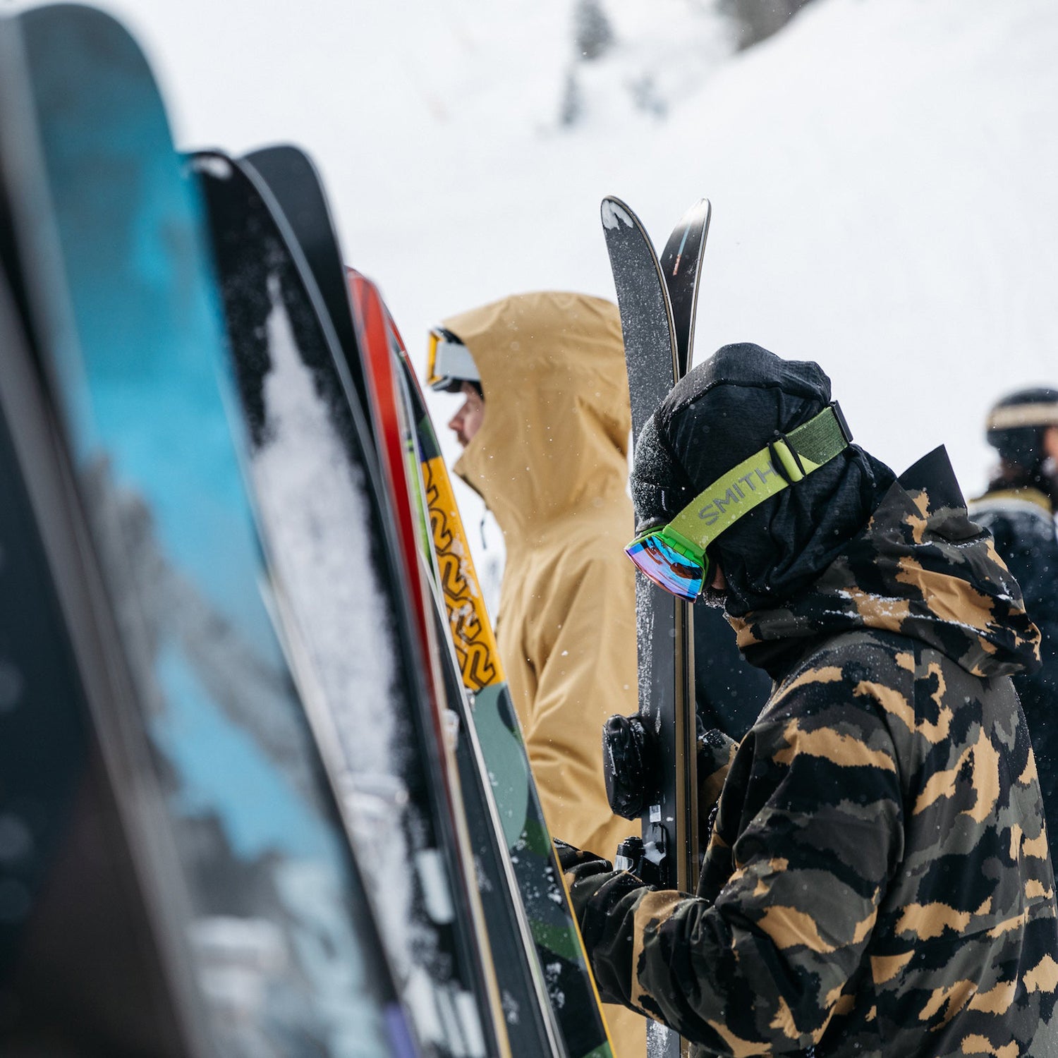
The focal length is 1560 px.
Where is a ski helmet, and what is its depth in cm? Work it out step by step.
Pixel: (729, 438)
Opposite edges: (689, 372), (820, 571)
Size in pixels = √((820 - 689)² + (571 - 372)²) = 238 px
Physical size ≈ 27.6 cm
Distance = focal length × physical size / size in pixels = 1560 × 27.6 / 238 = 180.9 cm
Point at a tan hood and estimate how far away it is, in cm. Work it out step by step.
Pixel: (547, 408)
Opposite edges: (539, 542), (547, 292)
Size in pixels = √((547 - 539)² + (542 - 292)²) = 250 px
Physical size ≈ 44.0 cm
Distance = focal length × physical size / size in pixels = 1560 × 44.0 / 250 = 274.6 cm
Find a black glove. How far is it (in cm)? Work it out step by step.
Pixel: (630, 765)
Opposite edges: (626, 716), (633, 819)
Size in pixels = √((633 - 626)² + (819 - 716)²) = 103 px
Physical size ≈ 14.1 cm
Distance = focal length × physical size / size in pixels = 1560 × 14.1 / 103 = 213.6 cm
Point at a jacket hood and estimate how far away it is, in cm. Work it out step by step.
Pixel: (909, 585)
Opposite edges: (729, 619), (1008, 570)
Size in pixels = √((1008 - 729)² + (619 - 570)²) = 283 px
Physical size ≈ 31.1 cm
Distance = focal length × physical size / size in pixels = 1560 × 31.1 / 283 = 171.4 cm
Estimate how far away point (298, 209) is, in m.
1.347
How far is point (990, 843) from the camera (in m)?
1.662
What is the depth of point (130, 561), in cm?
117.4
